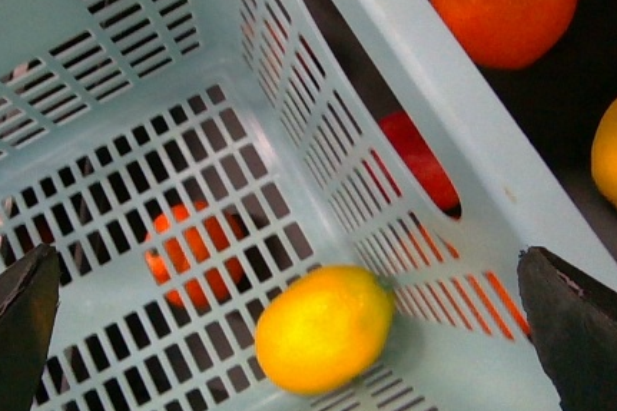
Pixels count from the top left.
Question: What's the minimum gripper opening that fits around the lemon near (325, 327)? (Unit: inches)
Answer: 3.0 inches

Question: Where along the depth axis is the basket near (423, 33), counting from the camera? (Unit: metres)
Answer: 0.158 metres

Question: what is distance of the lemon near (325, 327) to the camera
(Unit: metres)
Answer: 0.281 metres

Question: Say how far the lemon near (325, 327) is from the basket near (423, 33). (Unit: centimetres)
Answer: 17.4 centimetres

